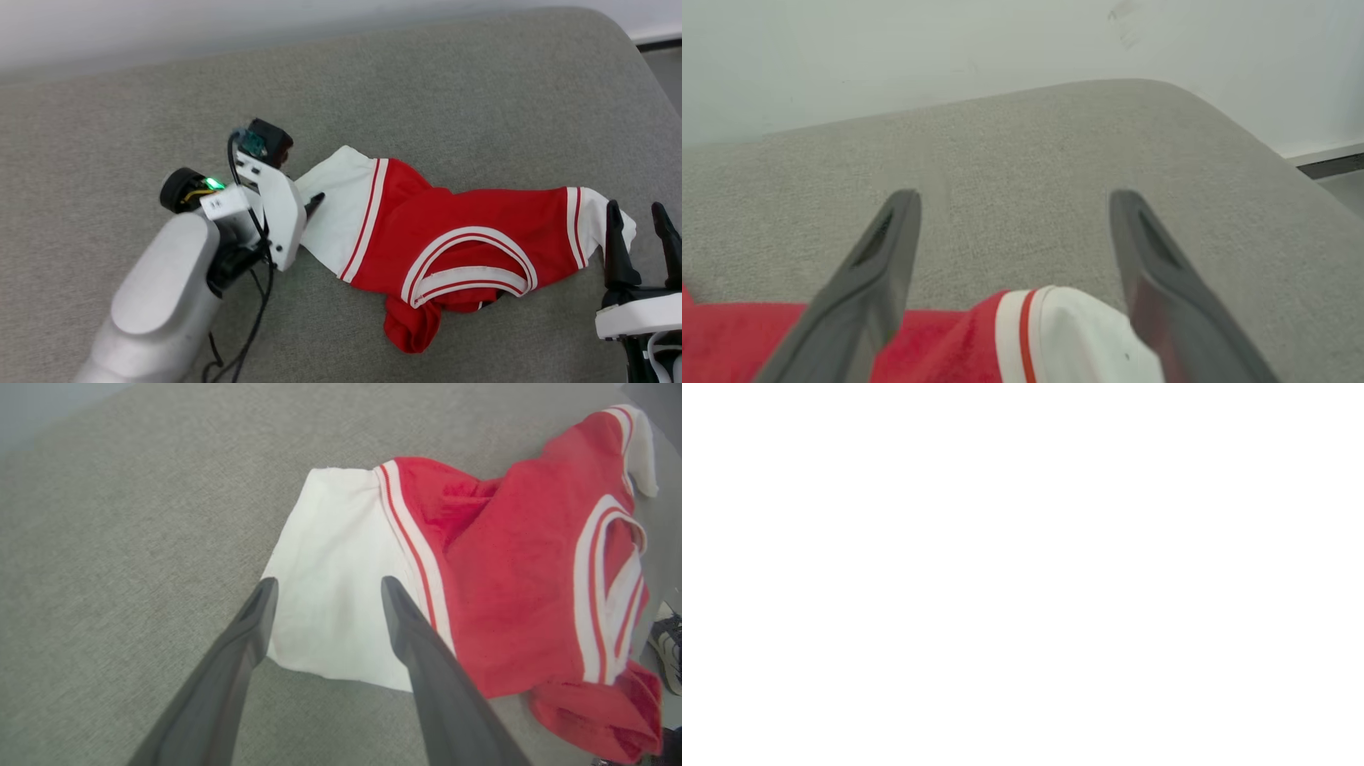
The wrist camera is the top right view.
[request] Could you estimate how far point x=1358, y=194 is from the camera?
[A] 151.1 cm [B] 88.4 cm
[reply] B
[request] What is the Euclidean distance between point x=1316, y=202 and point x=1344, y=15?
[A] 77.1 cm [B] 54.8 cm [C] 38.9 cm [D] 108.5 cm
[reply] B
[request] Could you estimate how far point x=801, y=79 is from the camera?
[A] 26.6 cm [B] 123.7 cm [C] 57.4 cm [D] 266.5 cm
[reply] C
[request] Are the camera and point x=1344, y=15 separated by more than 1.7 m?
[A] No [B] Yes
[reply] A
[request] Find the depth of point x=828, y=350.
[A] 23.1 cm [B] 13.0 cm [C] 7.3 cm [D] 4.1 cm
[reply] C
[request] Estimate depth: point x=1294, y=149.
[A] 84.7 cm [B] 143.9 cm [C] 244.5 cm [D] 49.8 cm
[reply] A
